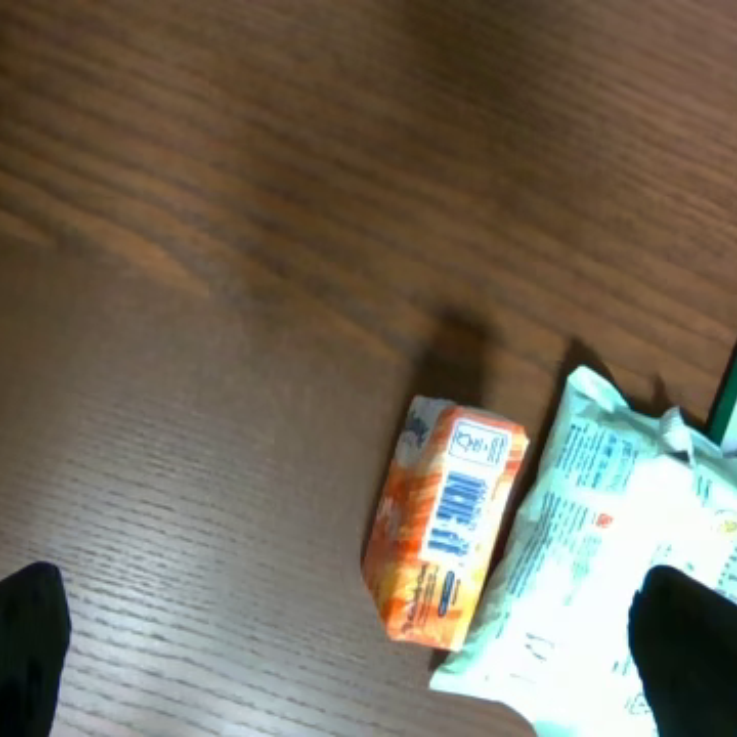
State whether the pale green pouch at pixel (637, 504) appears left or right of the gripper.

right

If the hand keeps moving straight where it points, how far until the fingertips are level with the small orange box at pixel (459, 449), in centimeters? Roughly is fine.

~10 centimeters

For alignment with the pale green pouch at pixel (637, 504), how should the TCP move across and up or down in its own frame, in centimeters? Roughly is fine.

10 centimeters to the right, then 7 centimeters down

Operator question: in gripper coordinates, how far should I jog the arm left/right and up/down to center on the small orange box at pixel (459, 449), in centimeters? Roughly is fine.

4 centimeters to the right, then 4 centimeters down

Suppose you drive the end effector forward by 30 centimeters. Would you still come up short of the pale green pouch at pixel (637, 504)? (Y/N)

N

